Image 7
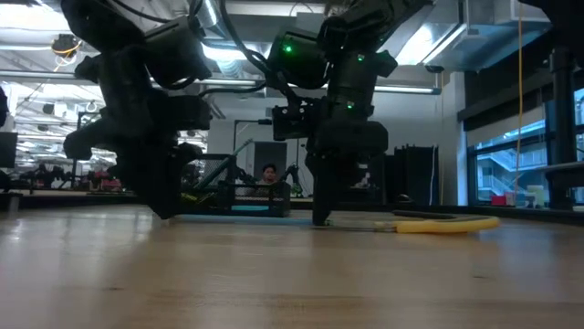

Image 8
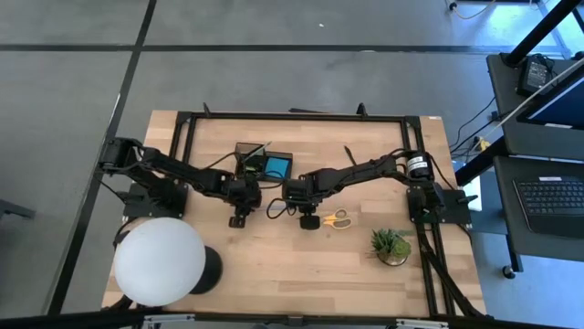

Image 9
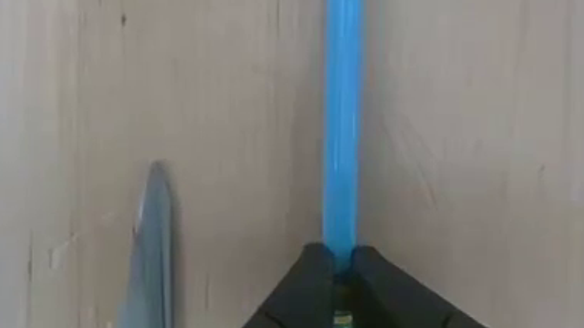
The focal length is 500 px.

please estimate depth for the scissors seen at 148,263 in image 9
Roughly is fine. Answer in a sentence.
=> The camera's distance to the scissors seen at 148,263 in image 9 comes out to 10 cm.
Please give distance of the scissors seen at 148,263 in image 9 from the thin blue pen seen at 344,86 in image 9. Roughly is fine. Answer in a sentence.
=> The segment joining the scissors seen at 148,263 in image 9 and the thin blue pen seen at 344,86 in image 9 has a length of 5 cm.
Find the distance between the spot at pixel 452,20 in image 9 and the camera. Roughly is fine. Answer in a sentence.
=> The distance between the lens and the spot at pixel 452,20 in image 9 is 10 cm.
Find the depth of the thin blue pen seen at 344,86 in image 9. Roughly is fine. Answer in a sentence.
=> The thin blue pen seen at 344,86 in image 9 has a depth from the camera of 10 cm.
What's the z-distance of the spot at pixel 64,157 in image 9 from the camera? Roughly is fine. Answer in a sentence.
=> The z-distance from the camera to the spot at pixel 64,157 in image 9 is 11 cm.
